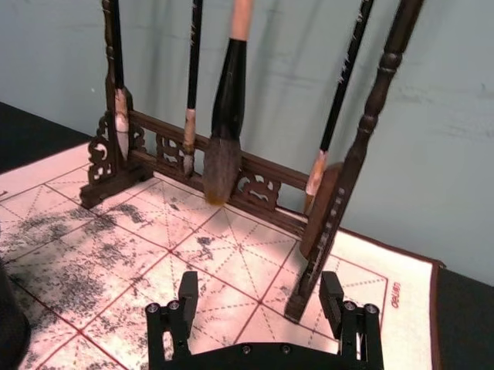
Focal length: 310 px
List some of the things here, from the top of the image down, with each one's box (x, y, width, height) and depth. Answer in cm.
- large black calligraphy brush: [202, 0, 51, 205], 24.5 cm
- large black calligraphy brush: [304, 0, 70, 214], 23.4 cm
- large black calligraphy brush: [183, 0, 20, 177], 27.5 cm
- white calligraphy practice mat: [0, 145, 440, 225], 25.7 cm

